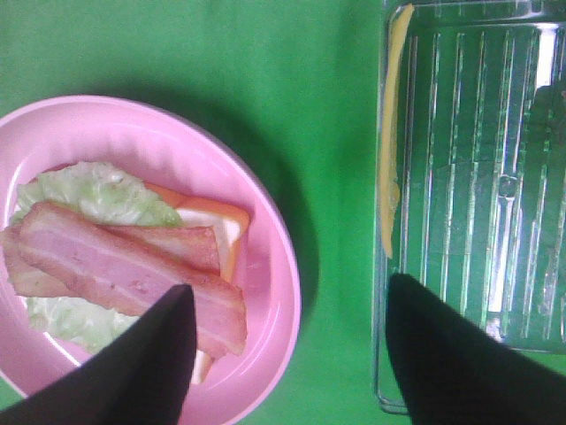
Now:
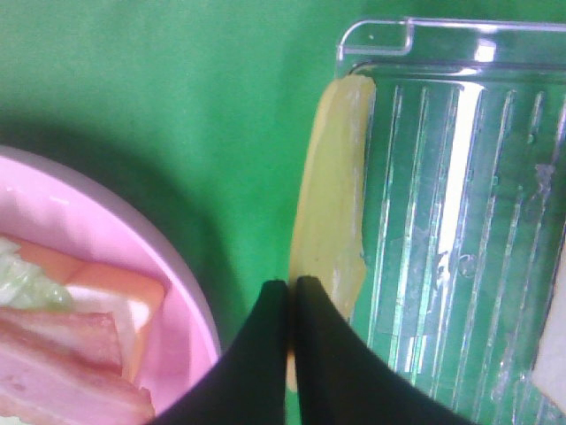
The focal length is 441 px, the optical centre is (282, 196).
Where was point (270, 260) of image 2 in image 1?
[333, 191]
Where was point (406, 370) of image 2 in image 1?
[457, 286]
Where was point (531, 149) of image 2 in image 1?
[559, 78]
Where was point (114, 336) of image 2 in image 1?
[214, 244]
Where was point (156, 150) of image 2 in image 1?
[240, 103]
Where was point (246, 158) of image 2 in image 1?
[312, 104]
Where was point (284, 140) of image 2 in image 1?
[342, 87]
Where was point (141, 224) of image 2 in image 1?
[233, 155]
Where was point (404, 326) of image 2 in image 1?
[453, 245]
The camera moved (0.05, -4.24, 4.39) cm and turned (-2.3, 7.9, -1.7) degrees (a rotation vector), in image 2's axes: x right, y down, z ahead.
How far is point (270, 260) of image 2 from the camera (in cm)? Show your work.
In image 1: (333, 191)
Lens distortion: small
With the camera's turn undone = (333, 191) rotated by (2.3, -7.9, 1.7) degrees = (272, 174)
Shift in y = 174 - 260 = -86 px
Pixels from centre = 174 - 196 = -22 px
Depth = (focal length * move down - pixels from centre * move ahead) / shift = (441 * (-4.24) - (-22) * 4.39) / (-86) = (-1869.84 - (-96.58)) / (-86) = -1773.26 / (-86) = 20.6 cm
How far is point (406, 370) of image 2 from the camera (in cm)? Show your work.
In image 1: (457, 286)
Lens distortion: small
With the camera's turn undone = (457, 286) rotated by (2.3, -7.9, 1.7) degrees = (387, 268)
Shift in y = 268 - 370 = -102 px
Pixels from centre = 268 - 196 = 72 px
Depth = (focal length * move down - pixels from centre * move ahead) / shift = (441 * (-4.24) - 72 * 4.39) / (-102) = (-1869.84 - 316.08) / (-102) = -2185.92 / (-102) = 21.4 cm
